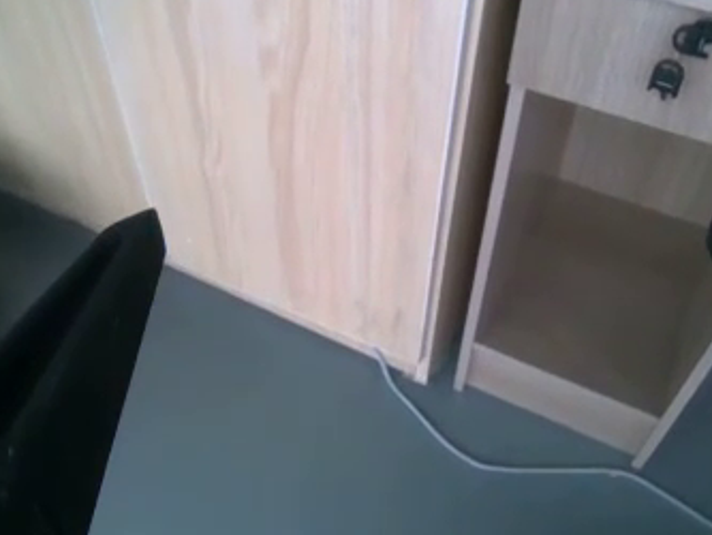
What is the depth value of the spot at pixel column 559, row 471 (centimeters)?
94cm
From the camera's viewpoint, is the locked drawer at column 689, row 54 closer in than the spot at pixel column 586, row 384? (yes/no)
yes
Depth estimate for the floor at column 542, row 450, please. (Unit: centimeters)
96cm
Estimate how far from the lens the spot at pixel column 172, row 58 is. (Unit: centimeters)
76cm
